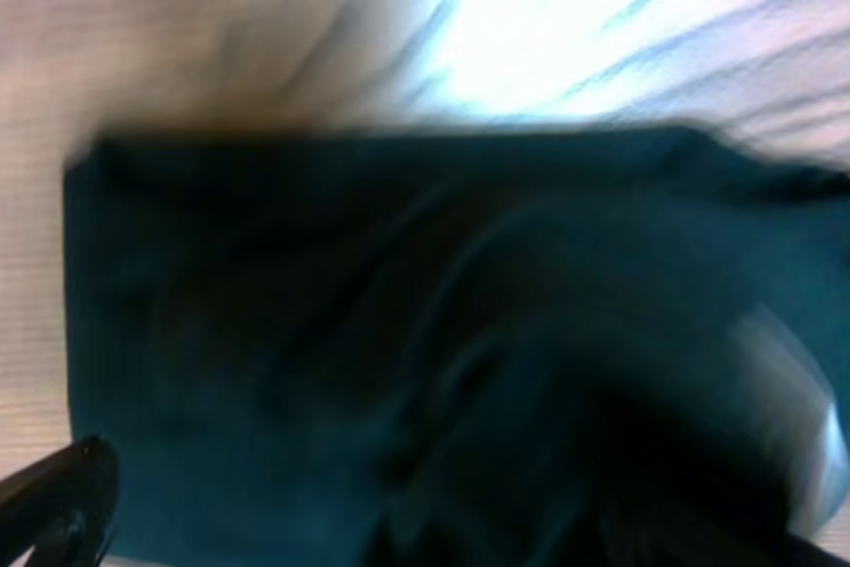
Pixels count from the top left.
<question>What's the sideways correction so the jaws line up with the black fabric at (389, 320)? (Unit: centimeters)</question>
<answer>1.0 cm to the right</answer>
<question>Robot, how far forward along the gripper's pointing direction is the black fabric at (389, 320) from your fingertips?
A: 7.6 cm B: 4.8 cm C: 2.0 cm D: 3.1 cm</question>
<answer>A</answer>
